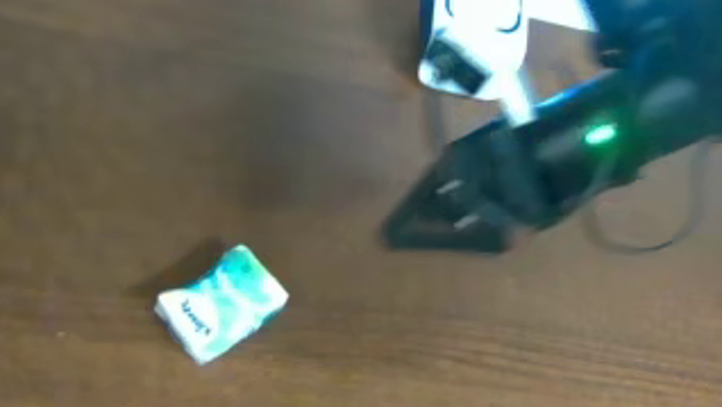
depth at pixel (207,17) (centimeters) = 67.6
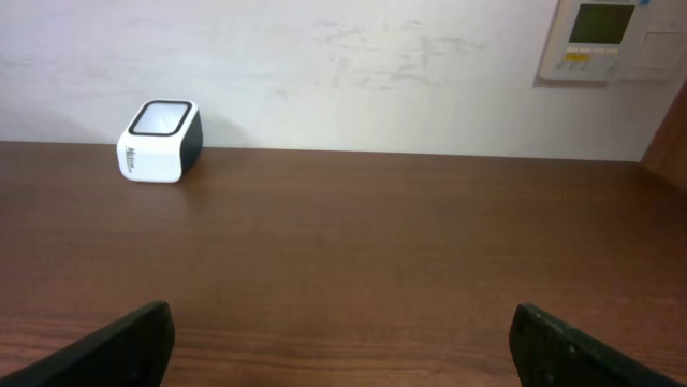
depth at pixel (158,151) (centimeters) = 47.8
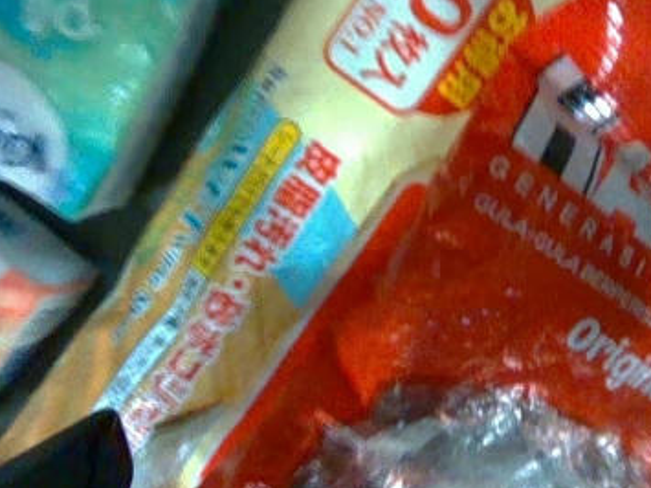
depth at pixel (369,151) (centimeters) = 11.9
